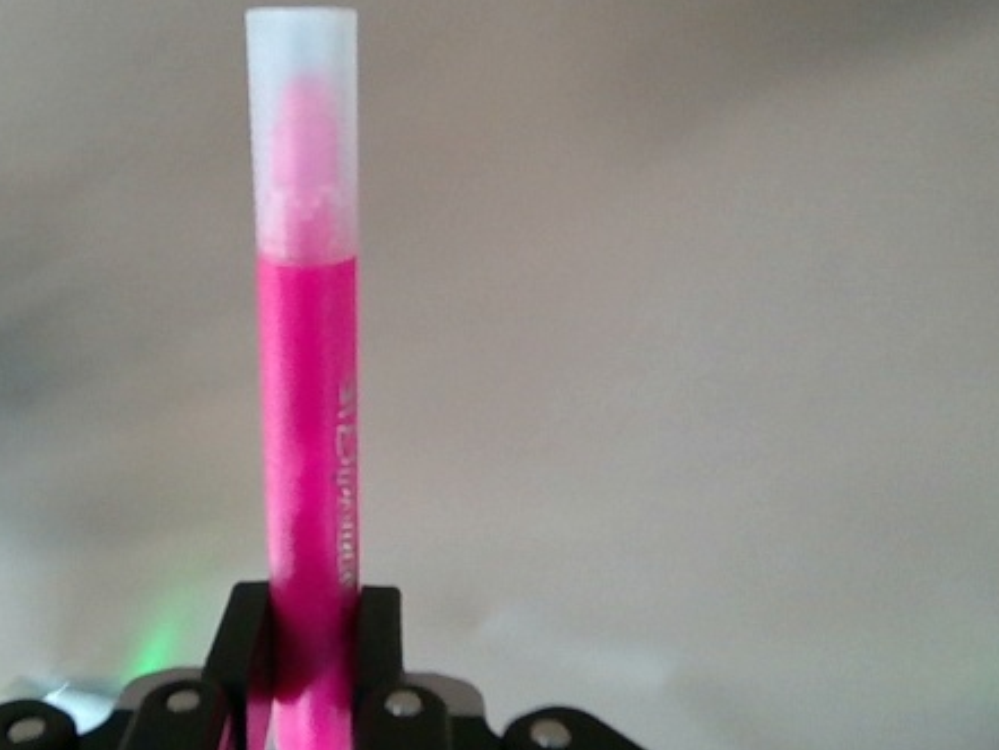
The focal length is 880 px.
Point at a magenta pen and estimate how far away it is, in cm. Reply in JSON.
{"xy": [299, 46], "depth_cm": 11.0}
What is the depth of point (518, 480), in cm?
46.3
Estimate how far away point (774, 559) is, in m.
0.473
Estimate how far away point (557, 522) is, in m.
0.488
